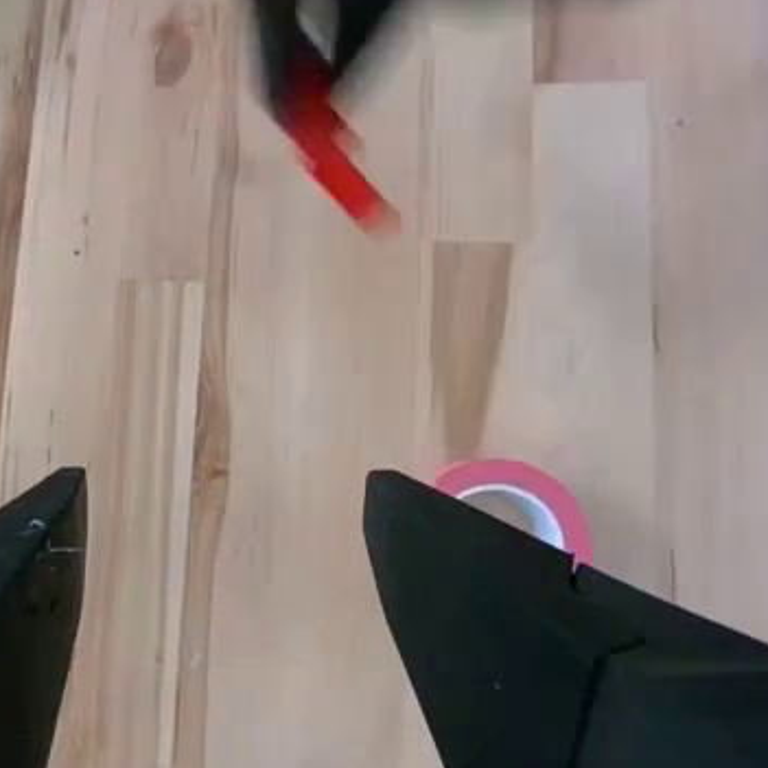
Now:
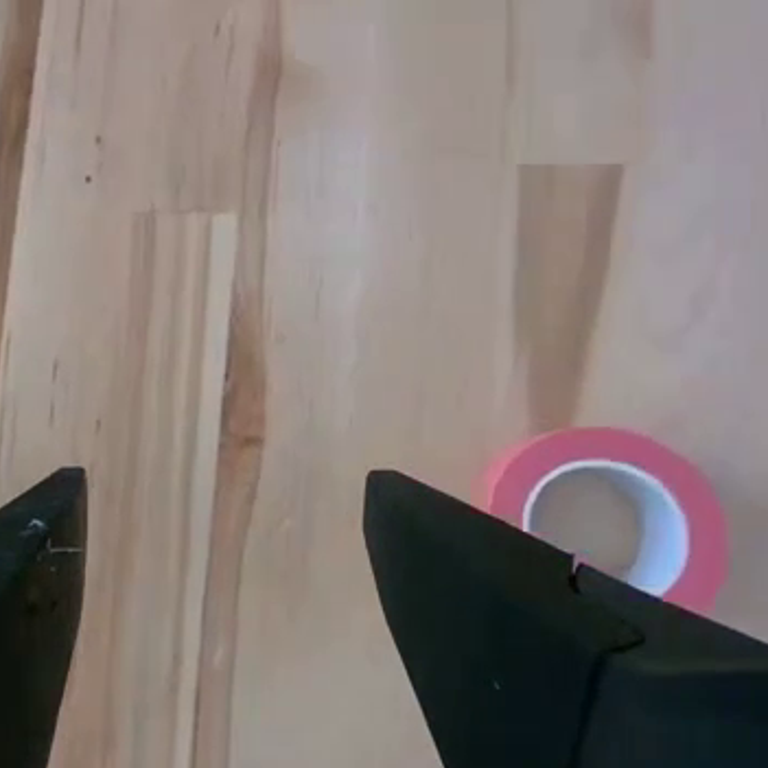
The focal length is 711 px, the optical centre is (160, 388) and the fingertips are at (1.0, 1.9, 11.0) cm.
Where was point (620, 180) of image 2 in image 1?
[511, 256]
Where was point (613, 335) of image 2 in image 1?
[509, 383]
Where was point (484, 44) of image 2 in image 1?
[403, 144]
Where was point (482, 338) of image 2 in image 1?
[406, 385]
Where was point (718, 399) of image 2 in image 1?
[590, 434]
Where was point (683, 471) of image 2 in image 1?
[560, 493]
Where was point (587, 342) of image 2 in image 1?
[489, 388]
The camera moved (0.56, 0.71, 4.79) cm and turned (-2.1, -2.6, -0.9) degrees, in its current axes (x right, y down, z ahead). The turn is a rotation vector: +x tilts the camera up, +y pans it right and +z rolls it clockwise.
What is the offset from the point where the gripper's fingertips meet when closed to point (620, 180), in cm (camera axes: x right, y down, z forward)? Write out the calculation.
Same point in image 1: (511, 256)
Lens distortion: small
Corrected for the turn = (511, 256) rotated by (2.1, 2.6, 0.9) degrees = (557, 231)
Parallax in x = 557 − 620 = -63 px
Pixels from centre = 557 − 160 = 397 px
Depth = (focal length × move right − pixels from centre × move ahead) / parallax = (711 × 0.56 − 397 × 4.79) / (-63) = (398.16 − 1901.63) / (-63) = -1503.47 / (-63) = 23.9 cm
Right of the camera ≈ 15.7 cm
Down from the camera ≈ -7.1 cm
Offset = (right, down, depth) − fingertips = (15.7, -7.1, 23.9) − (1.0, 1.9, 11.0) = (14.7, -9.0, 12.9) cm
Is that point where the fingertips would close? no
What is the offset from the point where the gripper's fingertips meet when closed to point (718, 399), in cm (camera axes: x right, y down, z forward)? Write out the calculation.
Same point in image 1: (590, 434)
Lens distortion: small
Corrected for the turn = (590, 434) rotated by (2.1, 2.6, 0.9) degrees = (634, 416)
Parallax in x = 634 − 718 = -84 px
Pixels from centre = 634 − 160 = 474 px
Depth = (focal length × move right − pixels from centre × move ahead) / parallax = (711 × 0.56 − 474 × 4.79) / (-84) = (398.16 − 2270.46) / (-84) = -1872.3 / (-84) = 22.3 cm
Right of the camera ≈ 17.8 cm
Down from the camera ≈ 0.3 cm
Offset = (right, down, depth) − fingertips = (17.8, 0.3, 22.3) − (1.0, 1.9, 11.0) = (16.8, -1.6, 11.3) cm
Is that point where the fingertips would close? no
